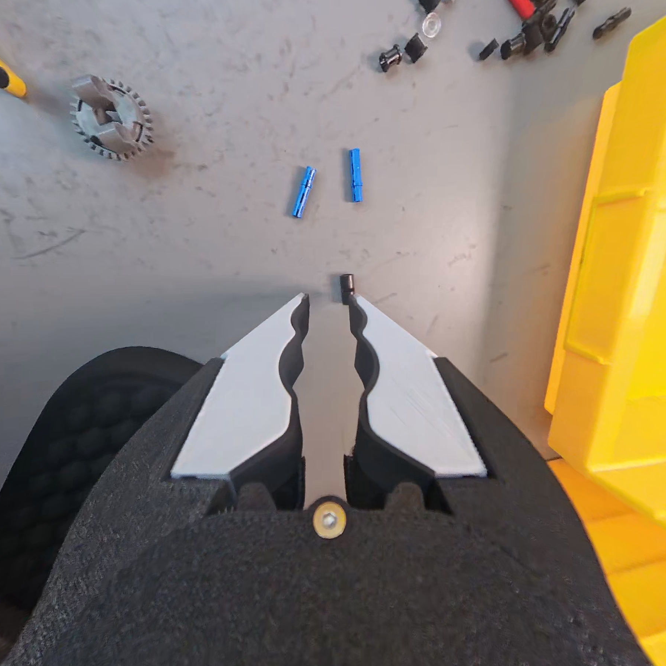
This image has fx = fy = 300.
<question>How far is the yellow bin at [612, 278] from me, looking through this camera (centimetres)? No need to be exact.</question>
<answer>14 centimetres</answer>
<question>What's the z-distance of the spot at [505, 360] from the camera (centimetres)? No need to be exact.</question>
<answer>19 centimetres</answer>
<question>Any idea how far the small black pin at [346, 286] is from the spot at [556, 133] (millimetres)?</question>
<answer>138 millimetres</answer>
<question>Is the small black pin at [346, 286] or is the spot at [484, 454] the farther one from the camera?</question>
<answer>The small black pin at [346, 286]</answer>
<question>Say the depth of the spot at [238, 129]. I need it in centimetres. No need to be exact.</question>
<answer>14 centimetres</answer>
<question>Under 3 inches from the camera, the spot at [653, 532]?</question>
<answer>No</answer>
